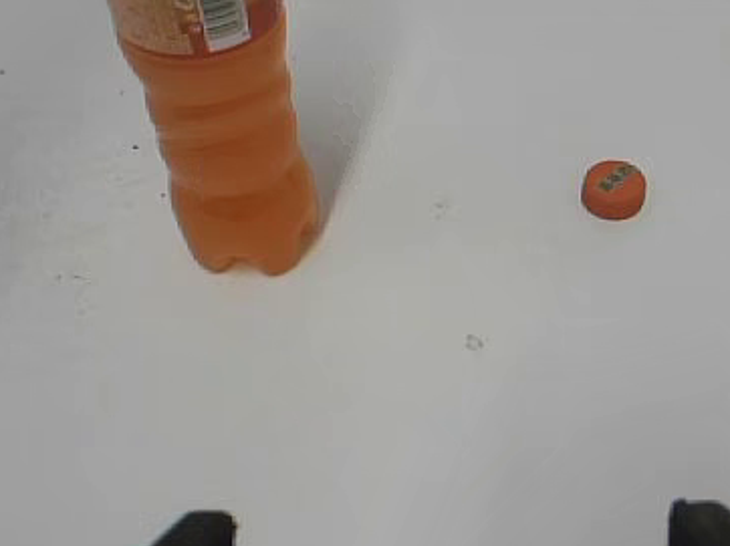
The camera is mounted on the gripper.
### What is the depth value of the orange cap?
46.2 centimetres

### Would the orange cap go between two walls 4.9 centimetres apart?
yes

